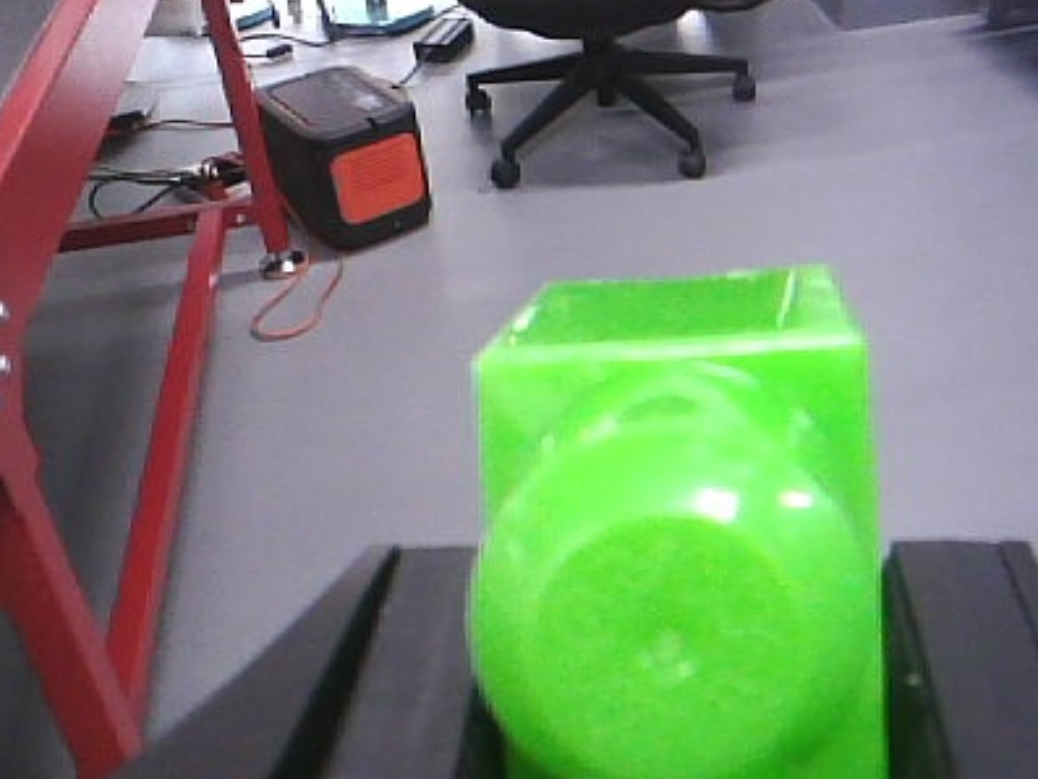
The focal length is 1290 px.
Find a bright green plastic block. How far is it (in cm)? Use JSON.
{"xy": [673, 607], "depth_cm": 8.4}
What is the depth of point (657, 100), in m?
2.65
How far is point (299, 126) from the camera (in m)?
2.35
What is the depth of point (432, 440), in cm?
193.7
